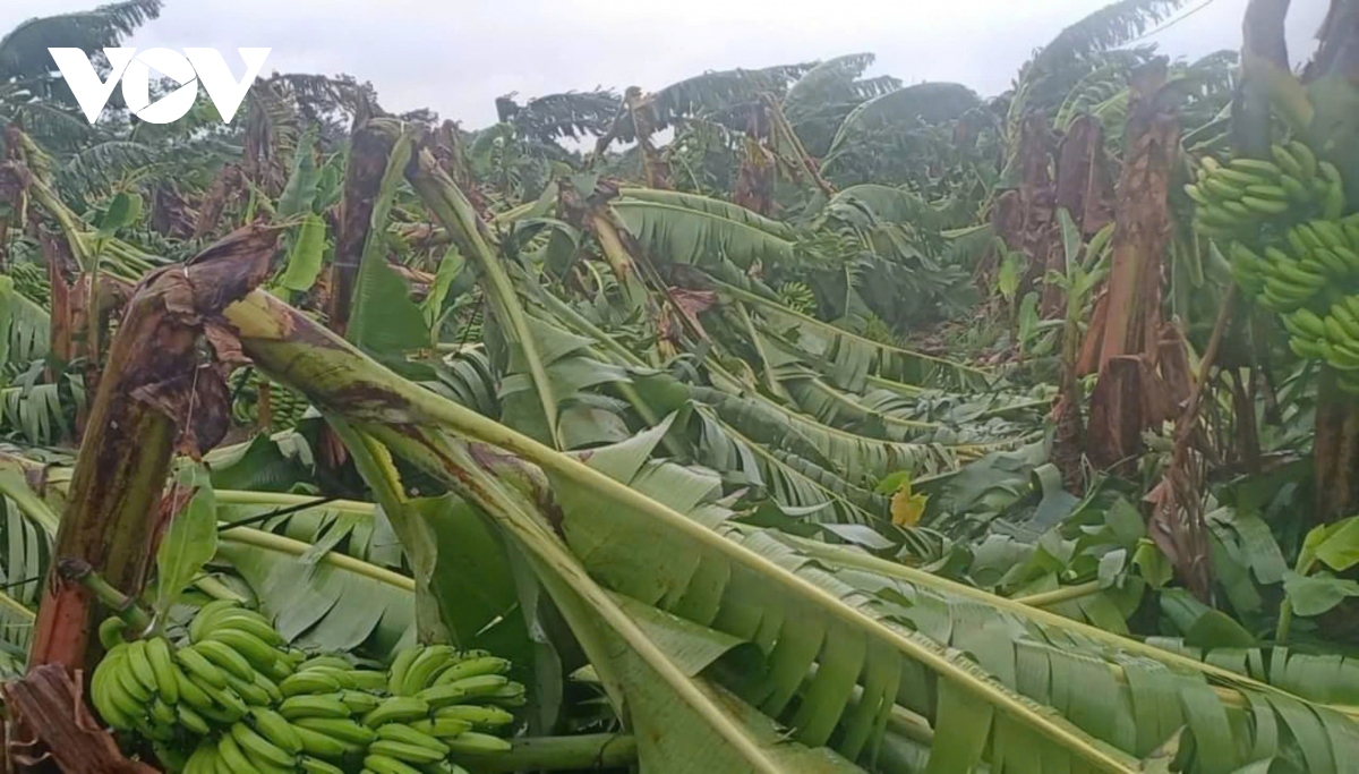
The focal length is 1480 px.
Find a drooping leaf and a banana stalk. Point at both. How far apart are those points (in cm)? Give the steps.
Drooping leaf: at (186, 541), depth ≈ 254.0 cm
Banana stalk: at (143, 433), depth ≈ 262.8 cm
Difference across the image ≈ 21.1 cm
Depth difference = 262.8 − 254.0 = 8.8 cm
Straight-line distance = √(difference across the image² + depth difference²) = √(21.1² + 8.8²) = 22.9 cm
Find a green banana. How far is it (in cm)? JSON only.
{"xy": [462, 690], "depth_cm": 259.3}
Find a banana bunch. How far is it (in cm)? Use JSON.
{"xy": [190, 673], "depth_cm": 242.3}
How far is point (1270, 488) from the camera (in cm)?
362.1
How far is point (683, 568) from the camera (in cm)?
275.7
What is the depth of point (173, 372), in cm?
258.4
